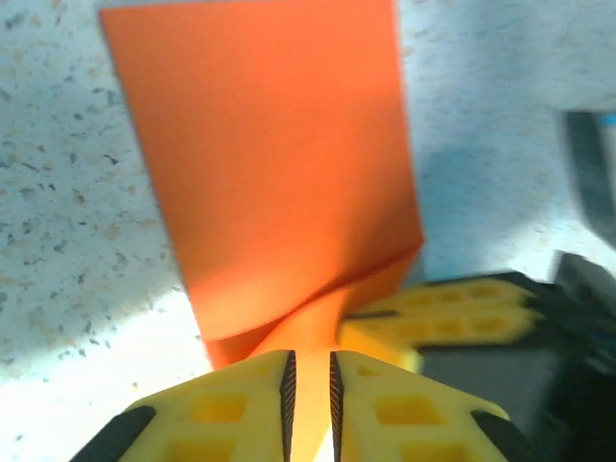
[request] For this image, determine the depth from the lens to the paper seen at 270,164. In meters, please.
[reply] 0.119 m
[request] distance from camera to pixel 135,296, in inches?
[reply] 4.2 in
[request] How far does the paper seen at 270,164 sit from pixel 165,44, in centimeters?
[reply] 4.4 cm
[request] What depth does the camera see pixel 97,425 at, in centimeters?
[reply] 10.9 cm
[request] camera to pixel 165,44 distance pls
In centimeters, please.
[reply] 9.6 cm
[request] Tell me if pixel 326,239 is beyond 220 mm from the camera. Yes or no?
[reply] no
